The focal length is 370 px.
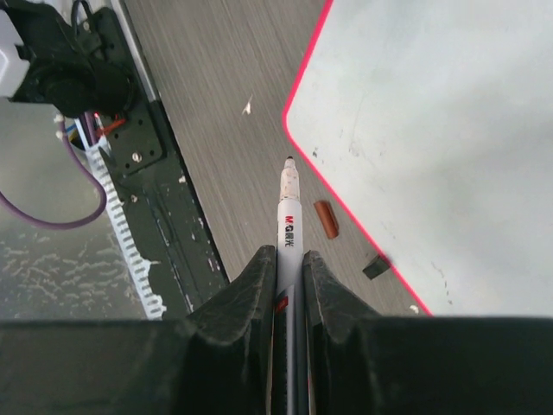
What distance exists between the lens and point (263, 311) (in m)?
0.088

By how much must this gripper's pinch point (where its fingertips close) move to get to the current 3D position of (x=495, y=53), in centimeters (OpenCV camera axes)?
(10.7, -9.9, 3.6)

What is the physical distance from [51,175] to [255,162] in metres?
0.305

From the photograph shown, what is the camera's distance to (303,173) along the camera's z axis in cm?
40.4

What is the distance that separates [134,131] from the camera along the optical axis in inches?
18.31

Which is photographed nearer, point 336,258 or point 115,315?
point 336,258

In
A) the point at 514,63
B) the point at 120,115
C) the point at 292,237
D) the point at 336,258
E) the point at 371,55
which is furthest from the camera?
the point at 120,115

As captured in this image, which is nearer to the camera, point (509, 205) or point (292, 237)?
point (292, 237)

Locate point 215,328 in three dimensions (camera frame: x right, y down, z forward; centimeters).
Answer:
(-1.2, 2.4, 7.5)

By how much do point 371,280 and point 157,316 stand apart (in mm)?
279

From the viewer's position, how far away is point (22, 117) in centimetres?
54.0

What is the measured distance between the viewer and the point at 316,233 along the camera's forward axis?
15.94 inches

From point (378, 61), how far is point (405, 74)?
0.075 ft

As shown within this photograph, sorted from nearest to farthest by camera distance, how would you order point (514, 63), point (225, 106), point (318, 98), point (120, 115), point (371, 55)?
1. point (514, 63)
2. point (371, 55)
3. point (318, 98)
4. point (225, 106)
5. point (120, 115)

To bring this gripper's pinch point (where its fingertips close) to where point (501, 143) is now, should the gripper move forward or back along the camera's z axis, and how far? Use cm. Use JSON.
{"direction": "forward", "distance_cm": 5.7}

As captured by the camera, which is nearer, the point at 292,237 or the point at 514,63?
the point at 292,237

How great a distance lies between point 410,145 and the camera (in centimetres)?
26.2

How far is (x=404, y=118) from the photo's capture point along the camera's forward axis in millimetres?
254

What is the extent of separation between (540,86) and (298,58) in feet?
0.864

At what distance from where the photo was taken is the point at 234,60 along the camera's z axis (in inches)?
16.63

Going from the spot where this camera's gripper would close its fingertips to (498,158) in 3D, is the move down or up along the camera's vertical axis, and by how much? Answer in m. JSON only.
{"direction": "up", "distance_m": 0.049}

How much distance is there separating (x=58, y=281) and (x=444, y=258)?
51.2 cm

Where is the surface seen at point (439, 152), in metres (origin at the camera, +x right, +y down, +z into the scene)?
(0.109, -0.037, 0.244)

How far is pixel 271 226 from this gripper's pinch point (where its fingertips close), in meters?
0.275

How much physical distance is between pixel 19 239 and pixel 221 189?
1.115 ft

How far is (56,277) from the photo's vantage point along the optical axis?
21.35 inches

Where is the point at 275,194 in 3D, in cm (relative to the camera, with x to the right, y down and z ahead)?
(-0.1, -1.5, 41.9)
